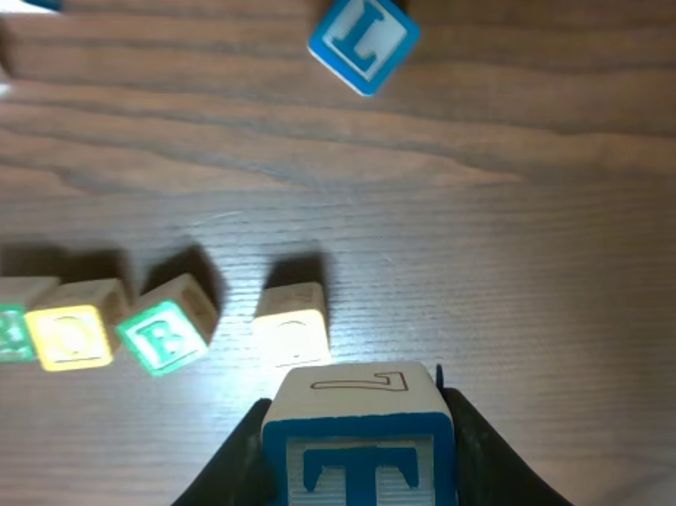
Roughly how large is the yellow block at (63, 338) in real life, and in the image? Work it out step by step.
True size ≈ 3.2 cm
Opposite edges: (34, 342), (106, 333)
Size in the image = sqrt((106 - 34)^2 + (342 - 333)^2) = 73 px
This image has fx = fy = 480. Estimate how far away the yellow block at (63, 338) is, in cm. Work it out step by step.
Distance from the camera = focal length * true size / size in the image = 480 * 3.2 / 73 = 21.0 cm
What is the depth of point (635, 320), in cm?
24.7
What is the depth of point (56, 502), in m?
0.27
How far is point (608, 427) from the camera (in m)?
0.27
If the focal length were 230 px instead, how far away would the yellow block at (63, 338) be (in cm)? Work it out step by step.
Distance from the camera = focal length * true size / size in the image = 230 * 3.2 / 73 = 10.1 cm
